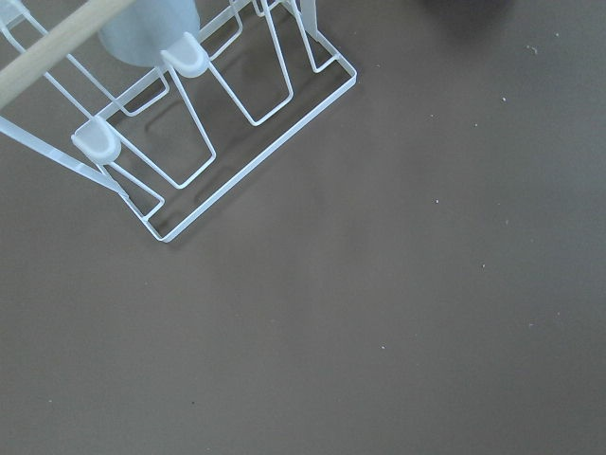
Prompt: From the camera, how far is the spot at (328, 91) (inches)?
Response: 15.7

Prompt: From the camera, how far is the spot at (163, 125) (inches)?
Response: 15.8

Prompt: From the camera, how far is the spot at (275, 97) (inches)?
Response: 15.7

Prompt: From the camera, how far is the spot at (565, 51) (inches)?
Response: 15.5

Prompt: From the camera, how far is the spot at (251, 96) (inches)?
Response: 15.8

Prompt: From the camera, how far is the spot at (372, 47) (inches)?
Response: 15.9

